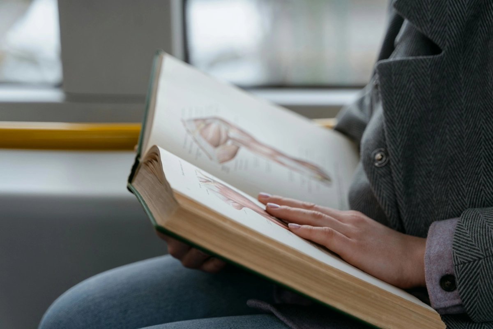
How far is the shirt cuff from where the picture was taken? A rough figure will do. Answer: Depth: 0.55 m.
